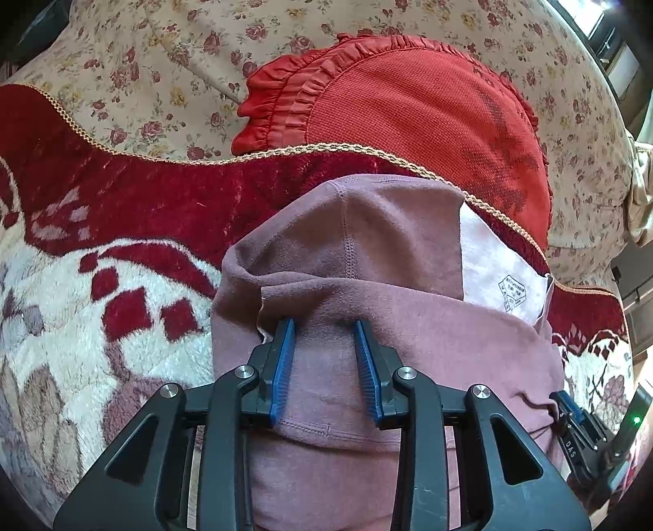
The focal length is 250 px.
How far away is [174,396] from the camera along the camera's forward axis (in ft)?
0.202

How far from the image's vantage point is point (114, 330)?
9.8cm

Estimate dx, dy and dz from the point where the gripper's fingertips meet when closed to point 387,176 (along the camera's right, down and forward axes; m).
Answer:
(0.038, -0.088, 0.007)

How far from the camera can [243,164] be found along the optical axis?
0.560ft

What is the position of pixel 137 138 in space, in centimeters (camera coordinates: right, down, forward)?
(-22.4, -15.6, 21.2)

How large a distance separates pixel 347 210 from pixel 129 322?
13.3cm

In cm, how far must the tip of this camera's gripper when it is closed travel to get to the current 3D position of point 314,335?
1.7

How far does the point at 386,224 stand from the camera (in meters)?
0.130

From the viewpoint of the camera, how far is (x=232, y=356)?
0.112m

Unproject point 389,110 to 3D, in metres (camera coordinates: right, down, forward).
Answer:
(0.050, -0.120, 0.161)

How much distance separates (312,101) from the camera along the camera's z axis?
16.7 centimetres

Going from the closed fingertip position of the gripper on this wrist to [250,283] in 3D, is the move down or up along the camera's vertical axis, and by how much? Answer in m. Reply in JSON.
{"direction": "up", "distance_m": 0.028}

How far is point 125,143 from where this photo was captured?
19.9 centimetres

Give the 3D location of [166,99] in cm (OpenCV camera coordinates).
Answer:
(-19.2, -20.6, 21.0)

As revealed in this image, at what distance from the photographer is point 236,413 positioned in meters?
0.059

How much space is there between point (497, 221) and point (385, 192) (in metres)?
0.119

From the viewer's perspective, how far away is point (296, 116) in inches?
6.81

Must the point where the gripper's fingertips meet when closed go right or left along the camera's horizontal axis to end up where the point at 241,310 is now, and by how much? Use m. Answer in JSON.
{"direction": "left", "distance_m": 0.041}

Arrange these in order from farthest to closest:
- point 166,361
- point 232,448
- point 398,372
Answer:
point 166,361 → point 398,372 → point 232,448

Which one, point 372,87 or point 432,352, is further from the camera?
point 372,87

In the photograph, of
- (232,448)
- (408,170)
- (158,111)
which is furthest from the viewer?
(158,111)

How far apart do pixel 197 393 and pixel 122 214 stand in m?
0.157

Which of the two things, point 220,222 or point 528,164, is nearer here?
point 220,222

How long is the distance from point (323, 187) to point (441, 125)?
4.79 inches

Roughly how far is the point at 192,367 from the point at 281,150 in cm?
15.1

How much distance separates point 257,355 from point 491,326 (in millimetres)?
164
